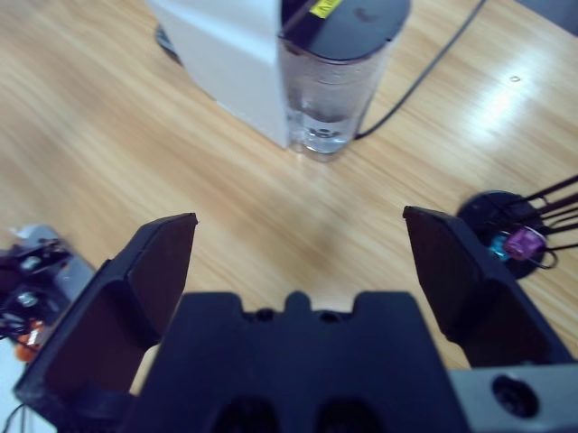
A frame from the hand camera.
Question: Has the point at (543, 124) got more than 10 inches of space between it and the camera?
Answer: Yes.

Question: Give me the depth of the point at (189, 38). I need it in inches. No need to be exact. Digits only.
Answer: 11

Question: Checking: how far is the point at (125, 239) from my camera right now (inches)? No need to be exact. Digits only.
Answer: 13

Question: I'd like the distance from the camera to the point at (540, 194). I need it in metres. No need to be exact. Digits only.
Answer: 0.27

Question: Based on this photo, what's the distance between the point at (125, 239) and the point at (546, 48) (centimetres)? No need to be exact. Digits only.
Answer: 66

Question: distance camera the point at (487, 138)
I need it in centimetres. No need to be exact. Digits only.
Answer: 36

